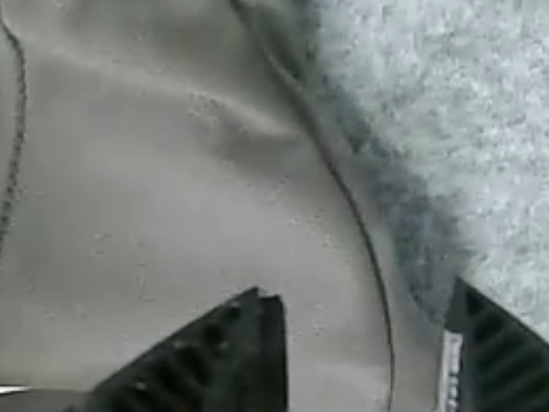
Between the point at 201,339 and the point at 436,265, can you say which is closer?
the point at 201,339

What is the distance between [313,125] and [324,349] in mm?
47

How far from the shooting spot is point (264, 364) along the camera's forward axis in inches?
5.02

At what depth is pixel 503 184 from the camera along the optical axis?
0.192 meters

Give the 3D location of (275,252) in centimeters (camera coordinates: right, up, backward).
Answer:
(0.0, -0.9, -19.4)

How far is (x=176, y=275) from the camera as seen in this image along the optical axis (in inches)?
7.88

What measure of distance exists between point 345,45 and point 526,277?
0.065m

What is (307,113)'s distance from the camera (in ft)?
0.598

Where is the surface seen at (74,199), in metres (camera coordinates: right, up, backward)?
(-0.040, 0.001, -0.197)

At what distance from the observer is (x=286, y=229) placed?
7.52 inches

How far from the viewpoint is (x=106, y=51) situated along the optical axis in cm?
17.9

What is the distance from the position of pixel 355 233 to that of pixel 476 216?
27 millimetres

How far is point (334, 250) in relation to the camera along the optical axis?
7.52 inches

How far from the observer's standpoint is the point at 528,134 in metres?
0.186

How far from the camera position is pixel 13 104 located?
18.9 cm

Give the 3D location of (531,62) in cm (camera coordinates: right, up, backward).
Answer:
(4.9, 2.7, -17.9)

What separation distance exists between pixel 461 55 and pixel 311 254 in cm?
4.9

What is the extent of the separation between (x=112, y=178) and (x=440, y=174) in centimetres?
6.6

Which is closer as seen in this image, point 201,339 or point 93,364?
point 201,339

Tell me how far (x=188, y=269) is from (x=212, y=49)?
4.7 centimetres
